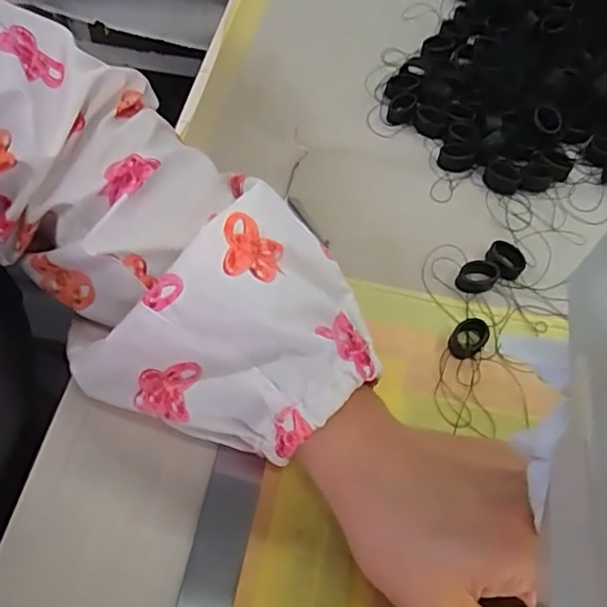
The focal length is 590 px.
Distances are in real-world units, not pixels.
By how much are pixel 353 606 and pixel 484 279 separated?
16.8 cm

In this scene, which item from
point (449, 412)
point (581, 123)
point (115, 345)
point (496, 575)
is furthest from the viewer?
point (581, 123)

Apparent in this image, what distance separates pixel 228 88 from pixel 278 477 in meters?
0.290

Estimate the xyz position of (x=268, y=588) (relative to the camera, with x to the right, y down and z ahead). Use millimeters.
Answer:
(-14, 114, 233)

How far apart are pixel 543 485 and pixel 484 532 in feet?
0.085

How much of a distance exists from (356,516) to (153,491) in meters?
0.095

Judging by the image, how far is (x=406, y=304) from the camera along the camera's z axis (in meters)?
0.300

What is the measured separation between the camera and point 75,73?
242 millimetres

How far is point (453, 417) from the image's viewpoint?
0.891 ft

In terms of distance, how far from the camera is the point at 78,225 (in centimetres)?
24.8

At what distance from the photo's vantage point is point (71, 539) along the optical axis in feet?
0.804

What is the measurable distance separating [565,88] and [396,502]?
0.284 metres

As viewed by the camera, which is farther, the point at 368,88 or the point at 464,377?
the point at 368,88

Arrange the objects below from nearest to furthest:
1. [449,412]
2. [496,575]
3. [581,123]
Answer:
[496,575] < [449,412] < [581,123]

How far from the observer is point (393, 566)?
20.6cm

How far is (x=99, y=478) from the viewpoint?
0.841ft

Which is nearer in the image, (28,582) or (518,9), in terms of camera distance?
(28,582)

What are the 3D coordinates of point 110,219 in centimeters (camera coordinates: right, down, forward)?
(-7.8, -3.4, 23.7)

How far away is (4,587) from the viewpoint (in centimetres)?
23.5

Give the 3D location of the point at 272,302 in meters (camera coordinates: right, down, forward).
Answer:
(-0.011, 0.000, 0.218)

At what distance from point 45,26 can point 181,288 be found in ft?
0.449

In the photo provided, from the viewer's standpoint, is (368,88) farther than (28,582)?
Yes

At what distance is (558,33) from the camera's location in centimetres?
38.0
